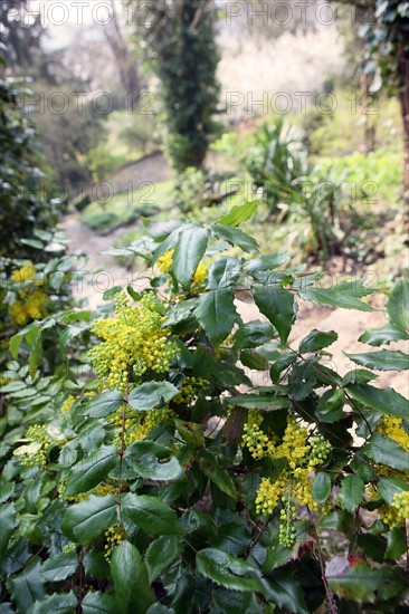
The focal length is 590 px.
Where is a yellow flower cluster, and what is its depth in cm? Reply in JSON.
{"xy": [131, 342], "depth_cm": 49.1}
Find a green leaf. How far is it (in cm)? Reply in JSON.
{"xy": [340, 296], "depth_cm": 46.0}
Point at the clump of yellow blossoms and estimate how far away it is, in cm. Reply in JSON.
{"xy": [293, 471], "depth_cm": 46.7}
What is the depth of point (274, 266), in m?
0.51
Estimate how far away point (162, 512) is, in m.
0.41
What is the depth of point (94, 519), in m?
0.41
